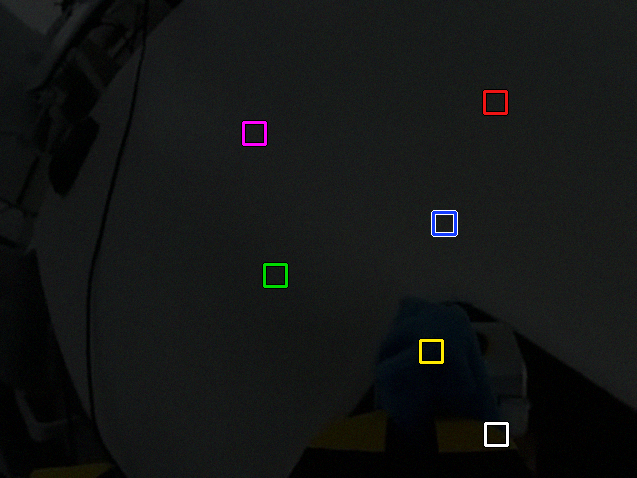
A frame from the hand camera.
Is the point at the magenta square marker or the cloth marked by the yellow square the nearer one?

cloth marked by the yellow square

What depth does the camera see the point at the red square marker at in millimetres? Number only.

154

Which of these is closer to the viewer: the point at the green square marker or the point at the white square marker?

point at the white square marker

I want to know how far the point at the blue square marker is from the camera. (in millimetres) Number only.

147

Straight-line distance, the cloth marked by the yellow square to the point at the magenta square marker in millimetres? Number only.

176

